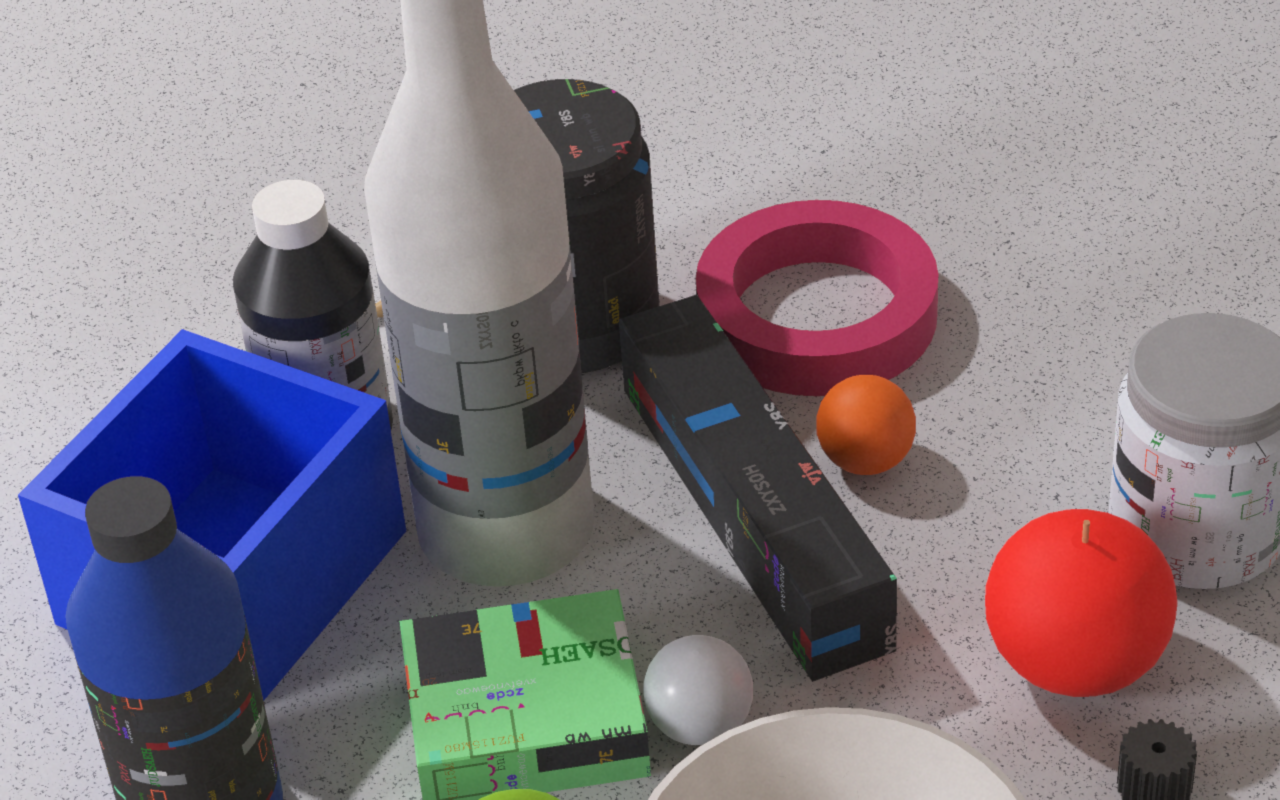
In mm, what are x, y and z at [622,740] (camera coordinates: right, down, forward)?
(-7, 130, 1058)

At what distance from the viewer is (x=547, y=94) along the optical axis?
121.4 cm

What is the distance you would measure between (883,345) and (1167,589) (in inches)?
8.13

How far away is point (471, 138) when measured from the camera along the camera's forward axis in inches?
40.09

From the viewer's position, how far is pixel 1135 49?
1.410 meters

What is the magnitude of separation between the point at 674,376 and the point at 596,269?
6.3 cm

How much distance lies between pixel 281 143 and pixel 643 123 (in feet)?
0.597

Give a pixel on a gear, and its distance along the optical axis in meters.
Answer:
(1156, 762), 1.038 meters

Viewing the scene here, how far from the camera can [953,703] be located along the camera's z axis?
1095 millimetres

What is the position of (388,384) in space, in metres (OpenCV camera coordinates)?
(-0.114, -0.007, 1.252)

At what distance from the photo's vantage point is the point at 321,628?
114.1 cm

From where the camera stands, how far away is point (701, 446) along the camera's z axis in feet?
3.775

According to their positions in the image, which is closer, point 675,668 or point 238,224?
point 675,668

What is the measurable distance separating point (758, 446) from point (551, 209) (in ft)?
0.517

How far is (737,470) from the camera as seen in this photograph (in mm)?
1136

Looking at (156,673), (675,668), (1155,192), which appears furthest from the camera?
(1155,192)

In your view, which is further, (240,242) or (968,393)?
(240,242)

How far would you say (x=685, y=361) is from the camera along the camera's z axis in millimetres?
1187
